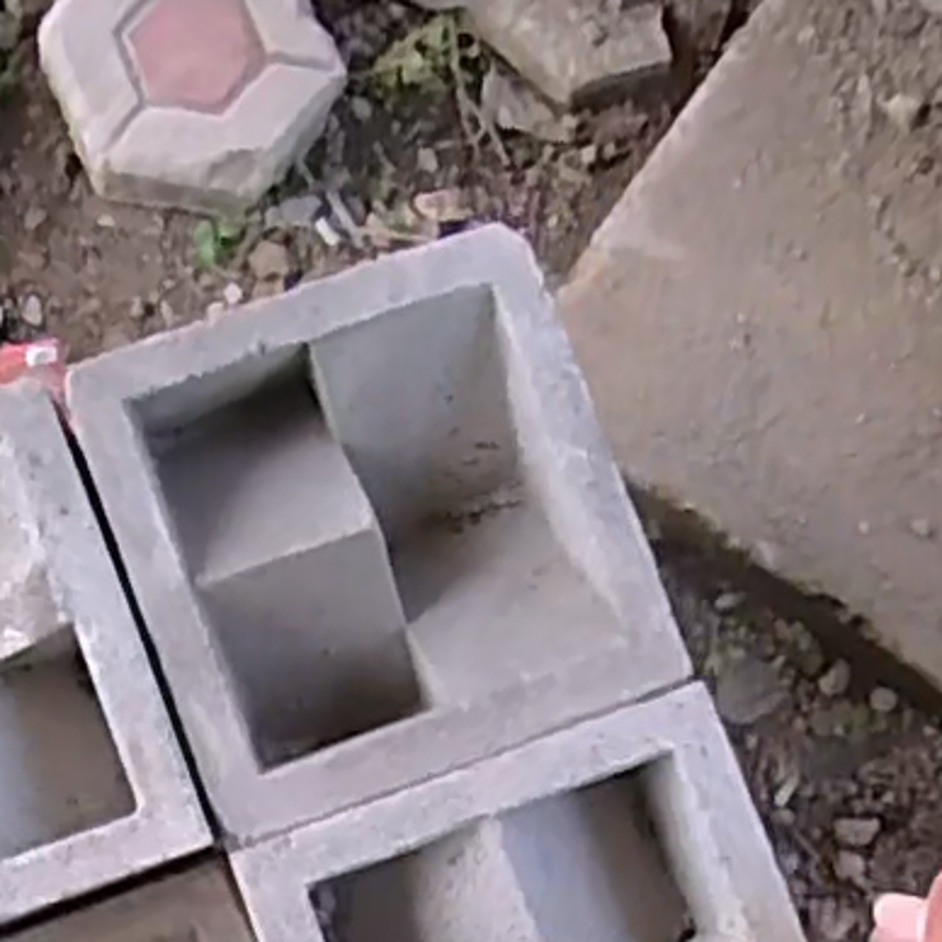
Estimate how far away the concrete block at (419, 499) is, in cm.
59.4
